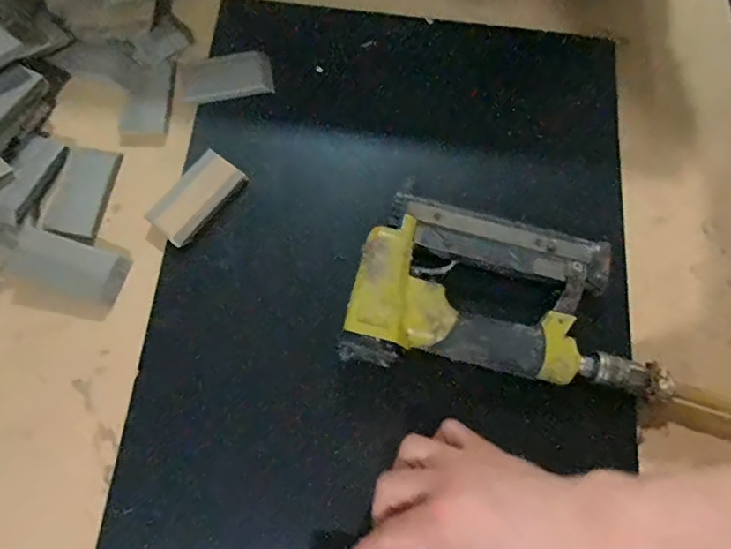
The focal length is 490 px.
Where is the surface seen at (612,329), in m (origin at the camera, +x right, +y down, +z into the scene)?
(0.188, 0.042, 0.374)

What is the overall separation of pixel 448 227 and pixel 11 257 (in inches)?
13.79

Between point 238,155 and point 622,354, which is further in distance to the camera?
point 238,155

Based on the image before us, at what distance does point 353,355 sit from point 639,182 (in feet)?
0.956

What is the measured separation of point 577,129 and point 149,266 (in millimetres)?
381

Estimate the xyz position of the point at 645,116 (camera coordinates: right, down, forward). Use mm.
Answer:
(252, -142, 443)

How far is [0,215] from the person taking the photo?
399mm

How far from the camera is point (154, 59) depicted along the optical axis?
44.3cm

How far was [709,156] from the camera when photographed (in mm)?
436

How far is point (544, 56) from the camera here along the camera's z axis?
0.445 meters

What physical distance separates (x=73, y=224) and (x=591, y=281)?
0.414 metres

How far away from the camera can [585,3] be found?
480 mm

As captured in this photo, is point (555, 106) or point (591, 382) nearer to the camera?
point (591, 382)

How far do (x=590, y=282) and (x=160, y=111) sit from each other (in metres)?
0.388

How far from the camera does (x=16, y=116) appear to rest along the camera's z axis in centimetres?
40.7

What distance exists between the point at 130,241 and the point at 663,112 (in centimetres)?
47.9

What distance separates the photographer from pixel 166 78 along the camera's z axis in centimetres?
44.1

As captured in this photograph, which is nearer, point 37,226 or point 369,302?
point 369,302

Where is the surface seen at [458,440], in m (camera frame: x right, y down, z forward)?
(0.064, 0.113, 0.336)

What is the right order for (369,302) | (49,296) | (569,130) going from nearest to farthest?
(369,302) < (49,296) < (569,130)

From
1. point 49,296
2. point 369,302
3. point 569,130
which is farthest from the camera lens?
point 569,130

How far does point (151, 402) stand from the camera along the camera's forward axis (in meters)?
0.374

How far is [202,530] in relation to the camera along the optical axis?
0.370m
